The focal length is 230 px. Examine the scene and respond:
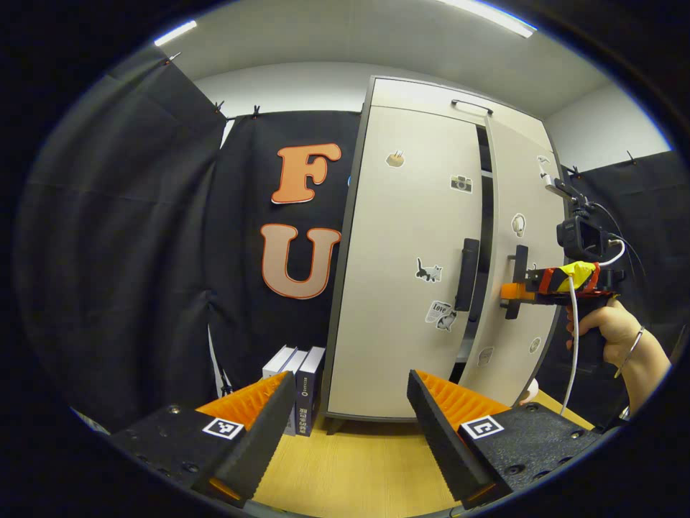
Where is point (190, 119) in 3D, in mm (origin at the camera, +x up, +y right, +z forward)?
(656, -646, 610)

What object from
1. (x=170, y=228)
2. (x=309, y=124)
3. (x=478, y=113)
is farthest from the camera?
(x=309, y=124)

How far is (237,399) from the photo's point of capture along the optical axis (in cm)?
9.2

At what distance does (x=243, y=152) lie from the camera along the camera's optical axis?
914 mm

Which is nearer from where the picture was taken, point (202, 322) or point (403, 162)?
point (403, 162)

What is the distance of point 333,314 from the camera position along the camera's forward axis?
0.43 meters

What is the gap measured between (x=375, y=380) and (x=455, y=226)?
15.54 inches

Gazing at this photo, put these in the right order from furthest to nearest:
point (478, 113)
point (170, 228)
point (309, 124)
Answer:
1. point (309, 124)
2. point (170, 228)
3. point (478, 113)

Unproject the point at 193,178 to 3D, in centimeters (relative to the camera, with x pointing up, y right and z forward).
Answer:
(37.4, -62.2, 74.1)

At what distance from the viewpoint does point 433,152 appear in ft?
1.36

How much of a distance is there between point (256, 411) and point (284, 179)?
0.98 m

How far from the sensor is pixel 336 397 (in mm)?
432

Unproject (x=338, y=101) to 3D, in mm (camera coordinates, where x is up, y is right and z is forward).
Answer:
(931, -42, 937)

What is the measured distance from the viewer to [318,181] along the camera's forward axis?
0.90 metres

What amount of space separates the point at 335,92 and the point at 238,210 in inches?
34.71

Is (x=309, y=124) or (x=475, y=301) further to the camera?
(x=309, y=124)

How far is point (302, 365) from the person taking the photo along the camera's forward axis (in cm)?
46.3

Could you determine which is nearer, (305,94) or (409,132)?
(409,132)

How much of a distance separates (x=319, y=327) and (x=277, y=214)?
567 millimetres

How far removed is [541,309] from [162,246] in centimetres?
115.7

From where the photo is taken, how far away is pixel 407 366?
41.7 centimetres

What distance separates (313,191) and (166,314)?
82.7 centimetres

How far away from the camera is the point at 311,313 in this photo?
92.0cm
